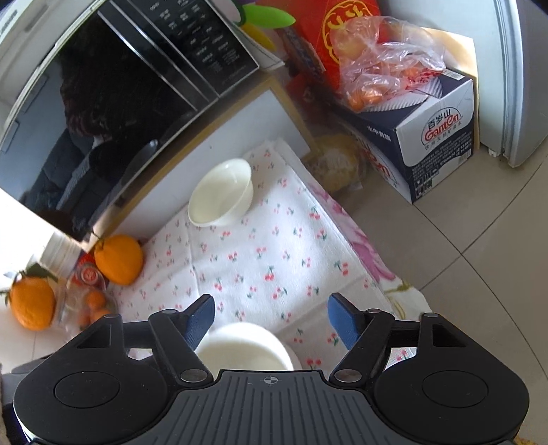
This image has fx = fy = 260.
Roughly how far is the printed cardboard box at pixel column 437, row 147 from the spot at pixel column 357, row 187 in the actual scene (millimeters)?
247

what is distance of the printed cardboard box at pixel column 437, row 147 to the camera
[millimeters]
461

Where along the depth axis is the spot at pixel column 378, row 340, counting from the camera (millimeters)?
70

